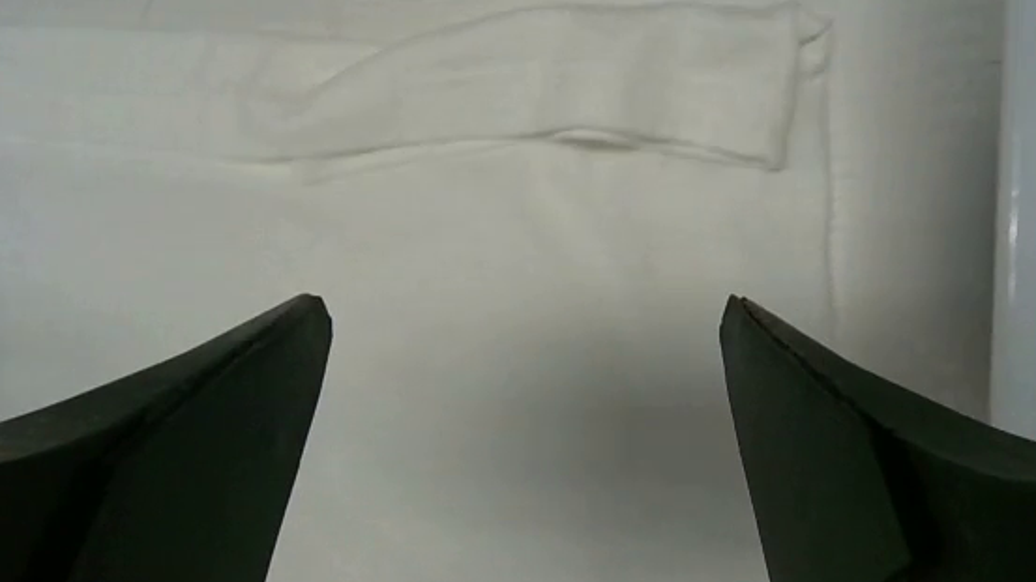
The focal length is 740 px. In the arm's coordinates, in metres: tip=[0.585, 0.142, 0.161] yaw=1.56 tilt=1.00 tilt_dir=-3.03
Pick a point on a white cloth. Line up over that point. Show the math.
White cloth: at (519, 496)
Where the gripper would land: (602, 309)
Gap right in the image ≈ -0.031 m
Gap up in the image ≈ -0.072 m
Image right, in the arm's axes = (cos(yaw), sin(yaw)) = (cos(1.56), sin(1.56)) = (0.011, 1.000)
Image up, in the arm's axes = (-sin(yaw), cos(yaw)) = (-1.000, 0.011)
Move = gap right · image right + gap up · image up = -0.031 · (0.011, 1.000) + (-0.072) · (-1.000, 0.011) = (0.072, -0.032) m
Goal = tip + move = (0.585, 0.142) + (0.072, -0.032) = (0.657, 0.110) m
Length of the move = √(0.072² + (-0.032)²) = 0.079 m
Lined up before the move (within 0.02 m)? 0.079 ≥ 0.02, so no
